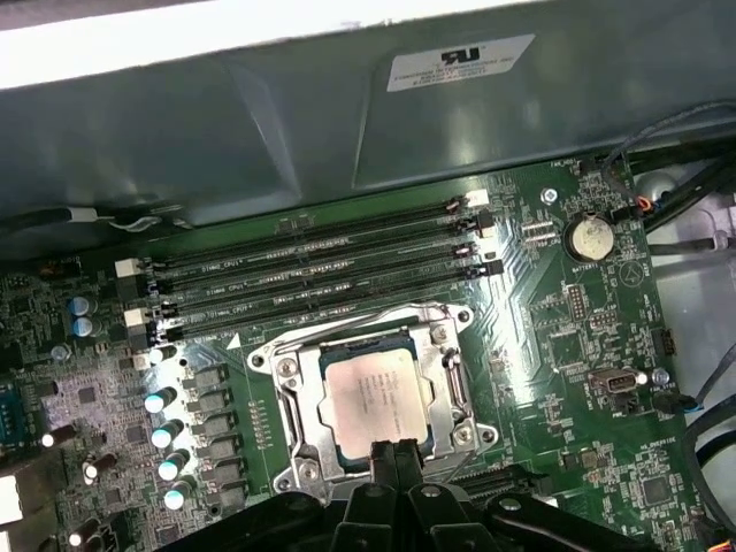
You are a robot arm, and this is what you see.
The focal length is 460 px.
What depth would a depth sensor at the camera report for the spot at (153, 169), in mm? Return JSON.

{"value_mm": 133}

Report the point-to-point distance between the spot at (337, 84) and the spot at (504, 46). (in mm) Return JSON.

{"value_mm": 36}

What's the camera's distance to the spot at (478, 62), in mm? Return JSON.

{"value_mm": 102}

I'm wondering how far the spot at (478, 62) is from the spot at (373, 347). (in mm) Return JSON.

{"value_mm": 128}

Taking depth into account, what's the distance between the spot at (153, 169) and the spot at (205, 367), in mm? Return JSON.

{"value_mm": 97}

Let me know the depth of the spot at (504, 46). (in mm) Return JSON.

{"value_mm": 96}

